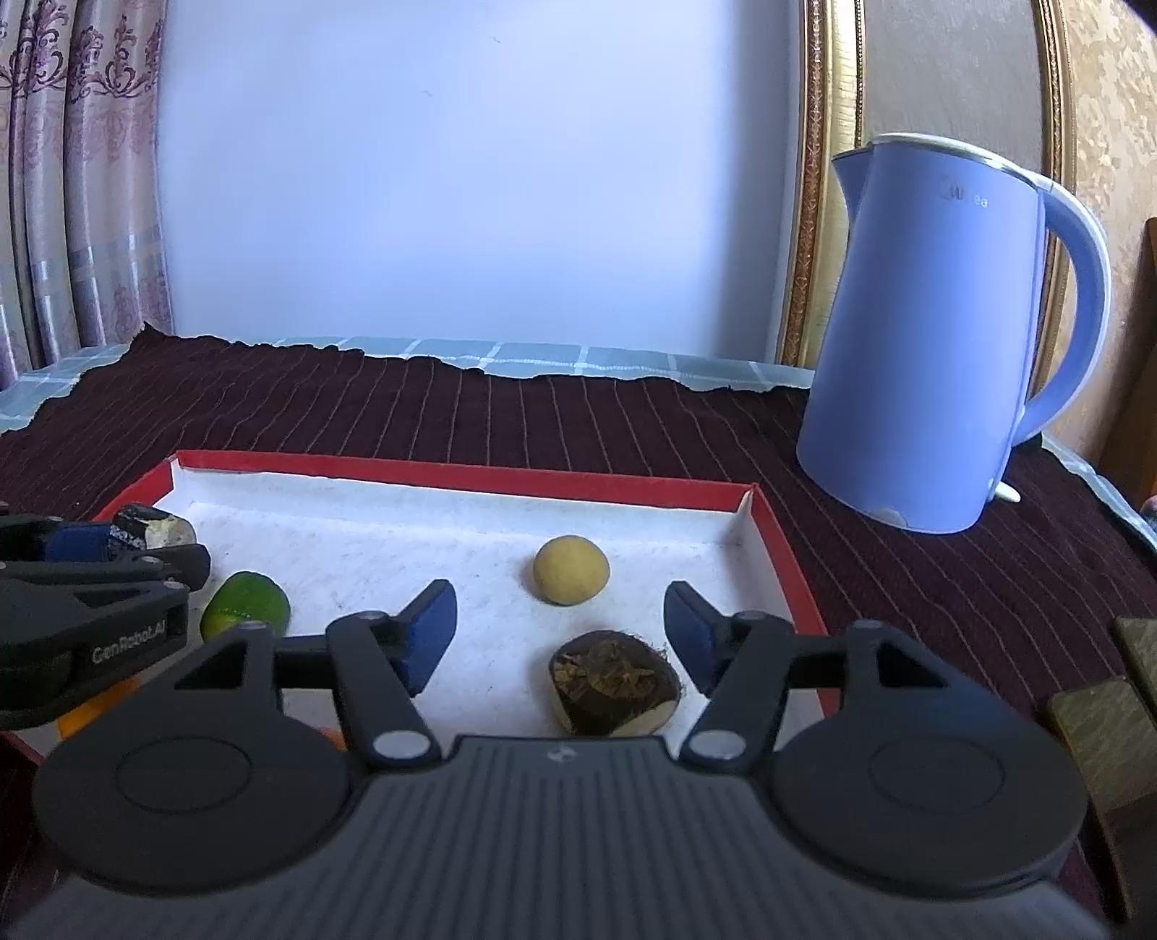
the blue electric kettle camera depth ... 243 millimetres
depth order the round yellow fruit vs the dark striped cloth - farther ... the dark striped cloth
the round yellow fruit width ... 33 millimetres
